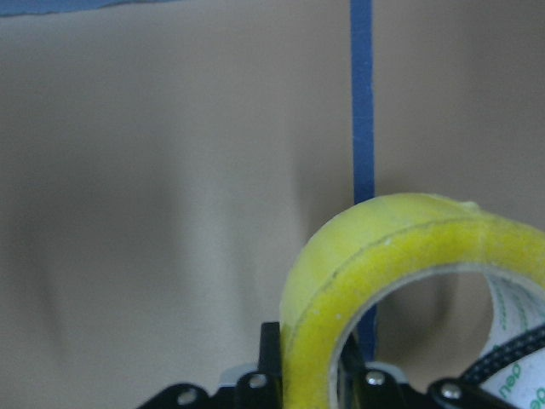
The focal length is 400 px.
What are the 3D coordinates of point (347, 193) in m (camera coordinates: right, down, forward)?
(0.036, -0.005, 0.194)

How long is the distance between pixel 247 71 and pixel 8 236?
0.16 metres

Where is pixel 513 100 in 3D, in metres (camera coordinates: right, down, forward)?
(0.110, -0.047, 0.181)

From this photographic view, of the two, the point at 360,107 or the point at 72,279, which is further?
the point at 72,279

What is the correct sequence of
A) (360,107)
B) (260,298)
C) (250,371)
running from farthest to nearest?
1. (260,298)
2. (360,107)
3. (250,371)

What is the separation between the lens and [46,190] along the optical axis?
20.7cm

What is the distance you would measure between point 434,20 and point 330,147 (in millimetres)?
72

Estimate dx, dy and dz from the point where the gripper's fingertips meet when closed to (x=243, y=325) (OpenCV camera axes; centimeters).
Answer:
(-2.8, 0.7, 5.1)

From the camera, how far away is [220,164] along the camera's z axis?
0.647ft

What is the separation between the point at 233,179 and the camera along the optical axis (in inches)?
7.79

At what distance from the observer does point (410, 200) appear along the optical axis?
0.16m

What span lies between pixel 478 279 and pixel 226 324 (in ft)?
0.43

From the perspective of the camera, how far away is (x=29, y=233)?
0.21 m

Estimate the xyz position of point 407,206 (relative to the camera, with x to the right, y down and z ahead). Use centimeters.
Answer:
(5.0, 0.1, 14.8)

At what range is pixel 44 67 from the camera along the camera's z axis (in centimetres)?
19.5

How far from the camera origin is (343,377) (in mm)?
127

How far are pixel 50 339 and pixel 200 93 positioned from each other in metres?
0.16

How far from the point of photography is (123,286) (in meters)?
0.21

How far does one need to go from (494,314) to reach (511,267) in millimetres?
92

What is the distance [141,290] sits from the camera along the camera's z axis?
21.3 cm

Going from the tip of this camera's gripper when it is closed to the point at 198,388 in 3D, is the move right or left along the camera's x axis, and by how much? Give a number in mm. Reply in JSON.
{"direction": "left", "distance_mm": 33}

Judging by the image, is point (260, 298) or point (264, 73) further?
point (260, 298)

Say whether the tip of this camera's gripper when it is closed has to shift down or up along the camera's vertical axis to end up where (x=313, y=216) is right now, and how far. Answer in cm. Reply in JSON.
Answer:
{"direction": "up", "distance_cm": 5.1}

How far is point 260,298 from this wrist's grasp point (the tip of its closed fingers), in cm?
5.2

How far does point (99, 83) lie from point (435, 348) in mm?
217

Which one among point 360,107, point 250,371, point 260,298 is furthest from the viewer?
point 260,298

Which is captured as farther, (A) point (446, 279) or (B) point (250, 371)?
(A) point (446, 279)
